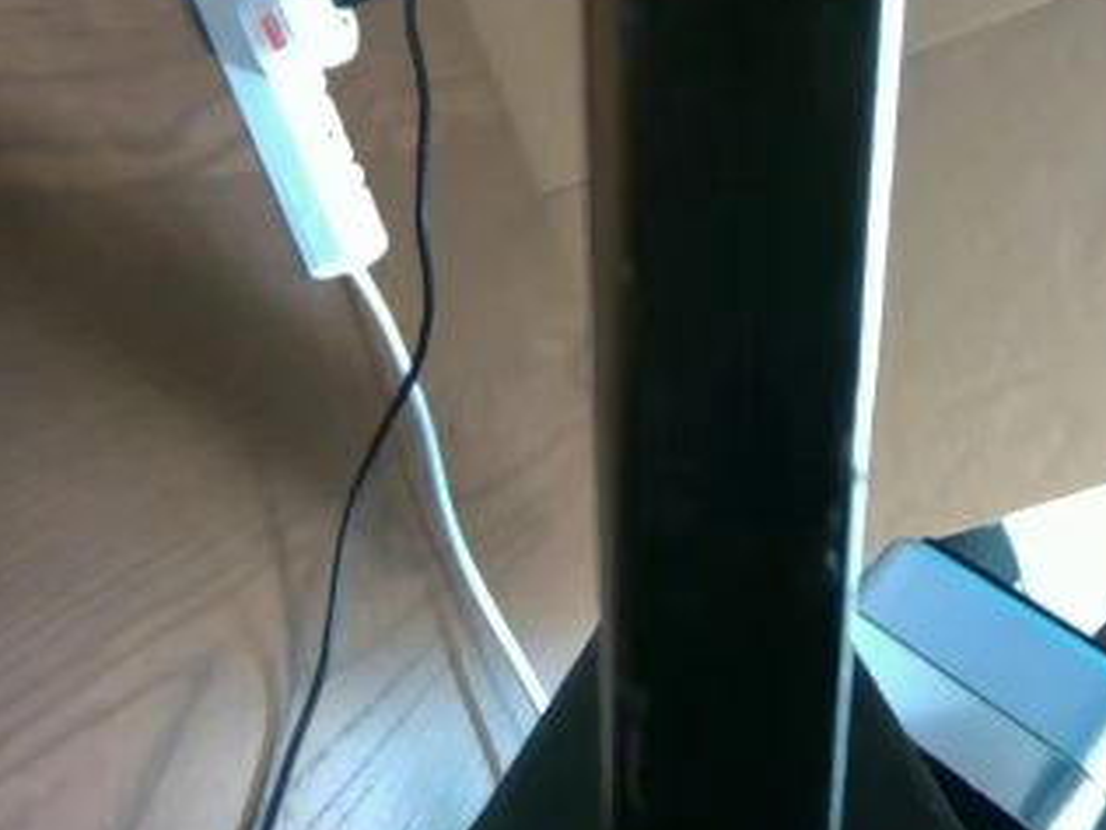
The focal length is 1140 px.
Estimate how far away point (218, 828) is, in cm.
39.9
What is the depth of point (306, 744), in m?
0.459
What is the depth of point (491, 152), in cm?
93.1
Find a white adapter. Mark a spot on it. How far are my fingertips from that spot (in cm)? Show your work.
Where the fingertips would meet: pixel (707, 673), depth: about 9.5 cm
White adapter: pixel (278, 29), depth: about 55.0 cm
Forward = object depth - fingertip depth = 55.0 - 9.5 = 45.5 cm
Right of the fingertips: about -21.3 cm
Down from the fingertips: about -15.0 cm
Distance = sqrt(forward^2 + right^2 + down^2) = sqrt(45.5^2 + (-21.3)^2 + (-15.0)^2) = 52.4 cm
